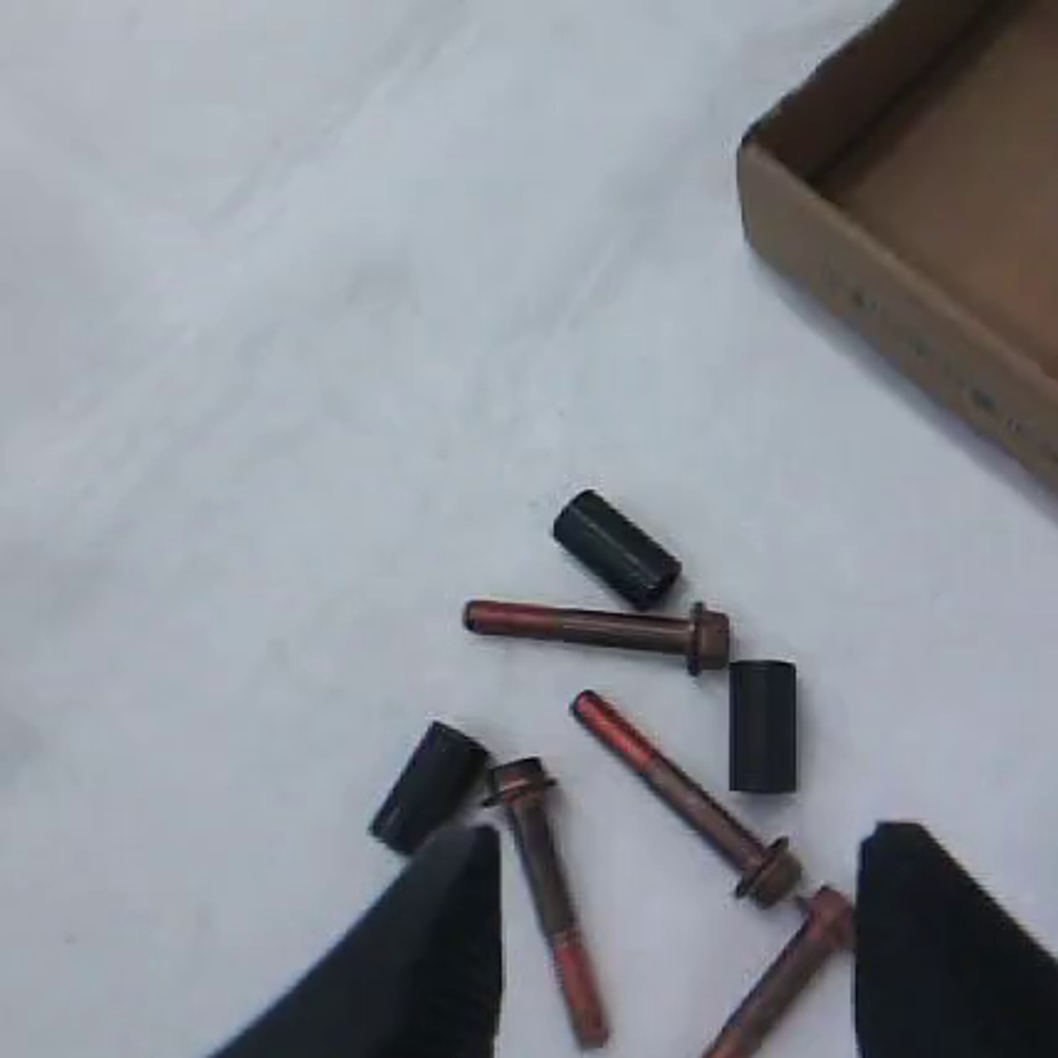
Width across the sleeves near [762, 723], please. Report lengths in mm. Approximately 17 millimeters
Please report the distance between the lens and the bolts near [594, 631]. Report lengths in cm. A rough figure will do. Approximately 34 centimeters
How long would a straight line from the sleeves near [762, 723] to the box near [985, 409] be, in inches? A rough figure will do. Approximately 4 inches
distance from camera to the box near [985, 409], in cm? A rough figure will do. Approximately 33 centimeters
